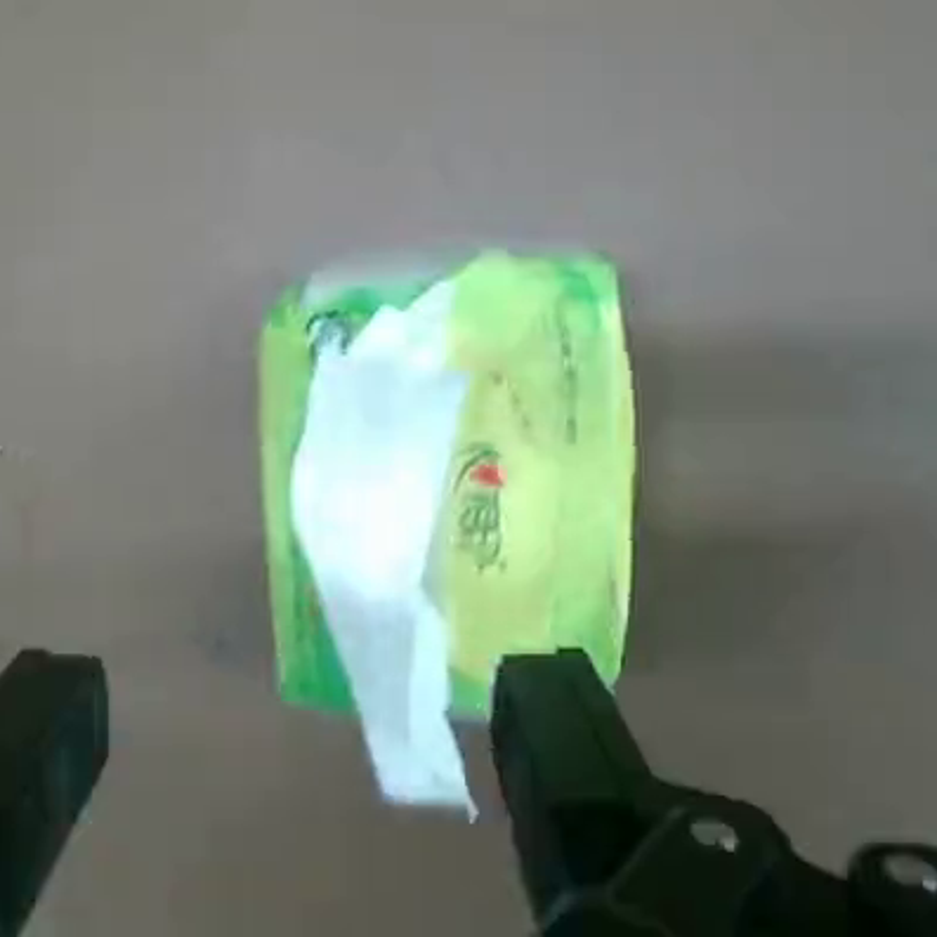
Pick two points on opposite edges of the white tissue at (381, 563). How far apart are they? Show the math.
Physical size ≈ 12.8 cm
Edge pixels: (376, 314), (386, 795)
Size in the image = √((386 - 376)² + (795 - 314)²) = 481 px
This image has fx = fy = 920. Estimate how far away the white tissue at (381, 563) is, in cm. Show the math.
Depth = focal length × physical size / size in the image = 920 × 12.8 / 481 = 24.5 cm
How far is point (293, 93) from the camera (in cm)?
31.4
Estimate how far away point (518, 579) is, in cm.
25.3
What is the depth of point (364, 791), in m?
0.33
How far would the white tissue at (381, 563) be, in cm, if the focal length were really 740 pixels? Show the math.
Depth = focal length × physical size / size in the image = 740 × 12.8 / 481 = 19.7 cm
